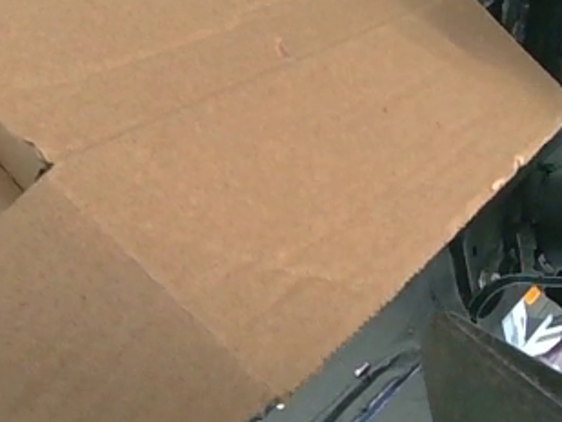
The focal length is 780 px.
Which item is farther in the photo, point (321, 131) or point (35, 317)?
point (321, 131)

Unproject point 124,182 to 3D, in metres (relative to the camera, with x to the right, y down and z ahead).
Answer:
(-0.024, -0.004, 0.118)

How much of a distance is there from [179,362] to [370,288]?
37mm

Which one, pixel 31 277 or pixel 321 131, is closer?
pixel 31 277

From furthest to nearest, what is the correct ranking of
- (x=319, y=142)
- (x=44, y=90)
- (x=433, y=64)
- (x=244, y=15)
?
(x=433, y=64)
(x=244, y=15)
(x=319, y=142)
(x=44, y=90)

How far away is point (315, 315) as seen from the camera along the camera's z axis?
116 mm

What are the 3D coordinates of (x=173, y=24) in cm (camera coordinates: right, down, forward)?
(-2.2, -3.7, 15.5)

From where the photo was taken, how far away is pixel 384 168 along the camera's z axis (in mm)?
152

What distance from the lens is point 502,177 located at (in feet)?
0.565

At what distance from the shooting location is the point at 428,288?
42.6 centimetres

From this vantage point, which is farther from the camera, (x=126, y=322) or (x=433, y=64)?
(x=433, y=64)

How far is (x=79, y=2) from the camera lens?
148 mm

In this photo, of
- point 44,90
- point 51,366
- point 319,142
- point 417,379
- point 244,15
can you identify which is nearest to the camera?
point 51,366

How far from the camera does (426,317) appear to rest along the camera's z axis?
0.426 meters

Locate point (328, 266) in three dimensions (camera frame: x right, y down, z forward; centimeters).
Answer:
(0.7, 0.9, 12.5)

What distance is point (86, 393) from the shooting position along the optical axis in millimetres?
99

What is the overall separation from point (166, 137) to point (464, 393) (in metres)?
0.064

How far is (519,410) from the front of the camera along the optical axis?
10.6 centimetres

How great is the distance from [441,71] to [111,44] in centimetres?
8.7

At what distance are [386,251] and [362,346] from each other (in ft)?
0.841

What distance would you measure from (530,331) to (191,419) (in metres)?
0.459

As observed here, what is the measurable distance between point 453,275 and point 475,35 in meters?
0.246

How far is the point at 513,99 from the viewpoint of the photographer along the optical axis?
20.4 cm
